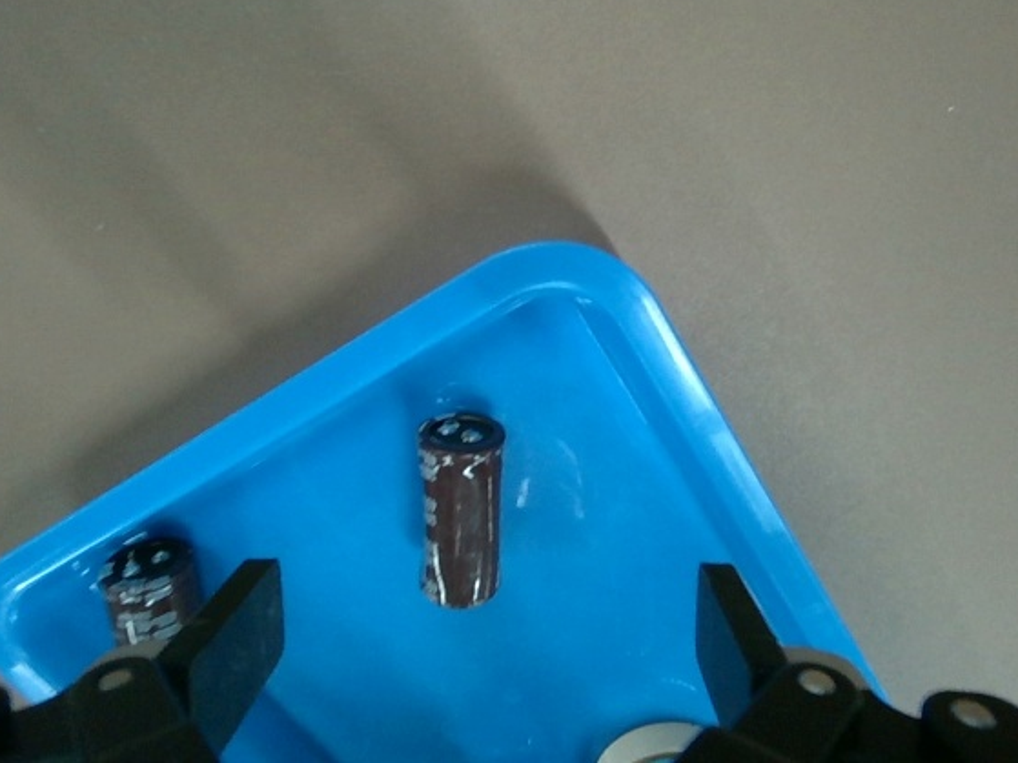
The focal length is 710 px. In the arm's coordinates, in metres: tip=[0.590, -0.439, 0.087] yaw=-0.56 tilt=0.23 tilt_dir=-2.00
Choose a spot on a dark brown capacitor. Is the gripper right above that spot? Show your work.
Dark brown capacitor: at (461, 445)
Going straight down, the gripper lands at: (495, 468)
Gap right in the picture ≈ -0.011 m
Gap up in the picture ≈ 0.008 m
Picture right, in the arm's axes = (cos(yaw), sin(yaw)) = (cos(-0.56), sin(-0.56)) = (0.847, -0.531)
Picture up, in the arm's axes = (-sin(yaw), cos(yaw)) = (0.531, 0.847)
Move = gap right · picture right + gap up · picture up = -0.011 · (0.847, -0.531) + 0.008 · (0.531, 0.847) = (-0.005, 0.013) m
New position = tip + move = (0.590, -0.439) + (-0.005, 0.013) = (0.585, -0.426) m
Length of the move = √((-0.005)² + 0.013²) = 0.014 m
Lined up (within 0.02 m)? 0.014 < 0.02, so yes
